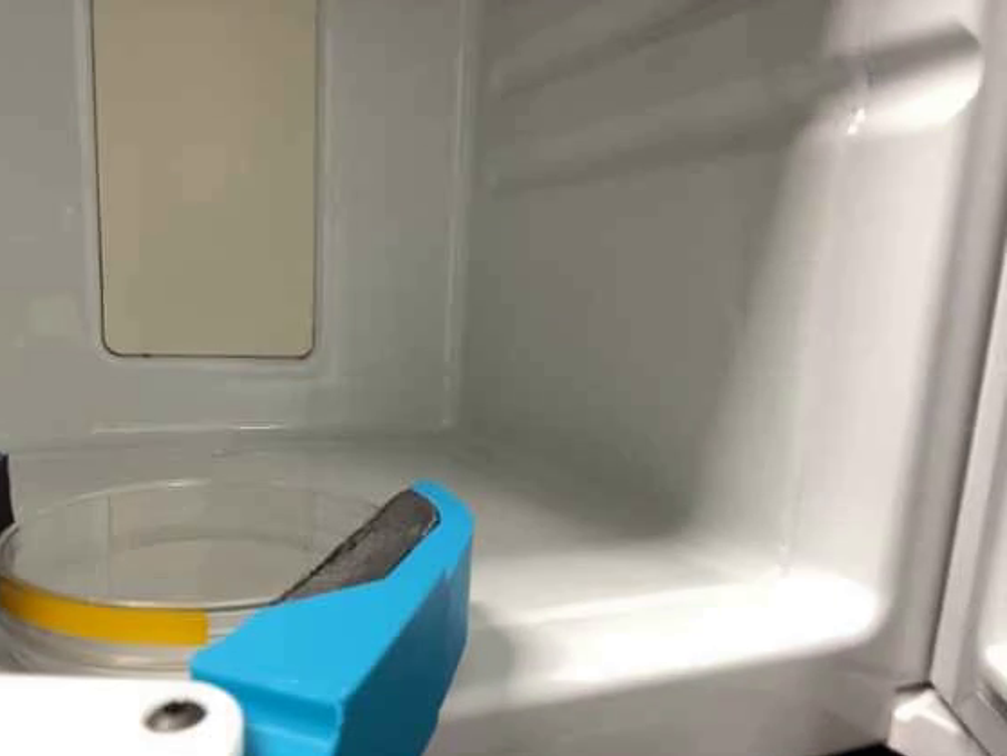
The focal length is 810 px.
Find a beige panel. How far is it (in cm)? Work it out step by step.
Pixel: (208, 179)
Edge pixels: (98, 179), (317, 179)
Apparent size = 317 - 98 = 219 px
Physical size ≈ 7.6 cm
Depth = focal length · physical size / apparent size = 810 · 7.6 / 219 = 28.1 cm
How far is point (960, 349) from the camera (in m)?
0.153
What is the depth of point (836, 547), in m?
0.170
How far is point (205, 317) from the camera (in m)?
0.299
